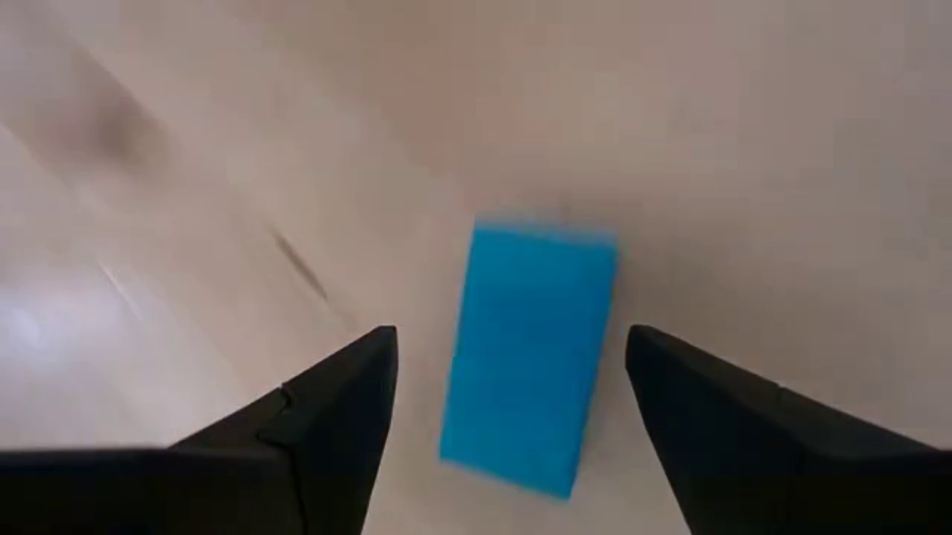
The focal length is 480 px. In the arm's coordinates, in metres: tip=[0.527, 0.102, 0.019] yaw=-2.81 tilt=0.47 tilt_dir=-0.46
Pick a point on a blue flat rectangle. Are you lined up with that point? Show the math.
Blue flat rectangle: pixel (528, 358)
Going straight down, the gripper lands at: (529, 338)
Gap right in the picture: about 0.000 m
Gap up in the picture: about -0.005 m
Picture right, in the arm's axes = (cos(yaw), sin(yaw)) = (cos(-2.81), sin(-2.81)) = (-0.946, -0.326)
Picture up, in the arm's axes = (-sin(yaw), cos(yaw)) = (0.326, -0.946)
Move = gap right * picture right + gap up * picture up = 0.000 * (-0.946, -0.326) + (-0.005) * (0.326, -0.946) = (-0.002, 0.005) m
Target = tip + move = (0.527, 0.102) + (-0.002, 0.005) = (0.525, 0.107) m
Length of the move = sqrt((-0.002)^2 + 0.005^2) = 0.005 m
Lined up (within 0.02 m)? 0.005 < 0.02, so yes
